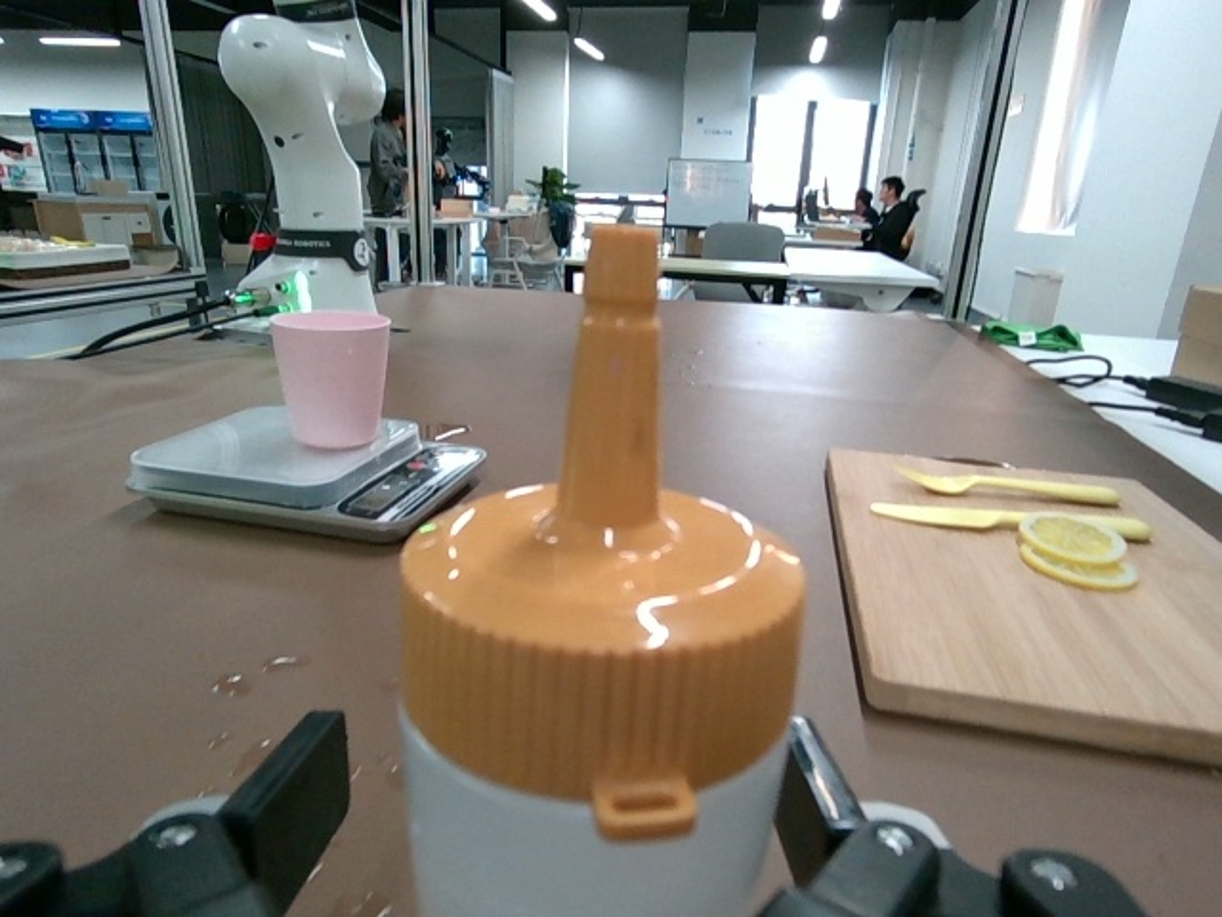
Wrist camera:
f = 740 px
Measuring each object's horizontal distance from the right edge of the image, which is farther, the bottle at pixel (604, 648) or the pink cup? Answer: the pink cup
Working rightmost-first in the camera view, which should be grasped before the other, the bottle at pixel (604, 648) or the pink cup? Answer: the bottle
If paint floods the photo upward from the bottom, does the bottle at pixel (604, 648) stay clear of it longer than the pink cup? Answer: no
